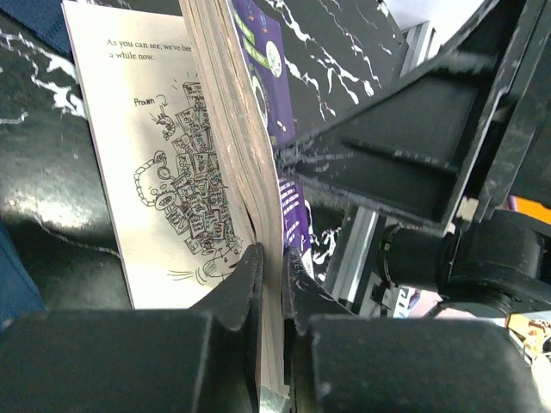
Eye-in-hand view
| camera range to the book at pixel x=244, y=138 | 13 cm |
| the surface at x=104, y=49 distance from viewpoint | 18 cm |
| the book at pixel x=244, y=138–the surface at x=120, y=190 distance | 9 cm |
| the surface at x=292, y=169 depth value | 15 cm |
| the surface at x=131, y=287 vs the surface at x=365, y=27 farther | The surface at x=365, y=27 |
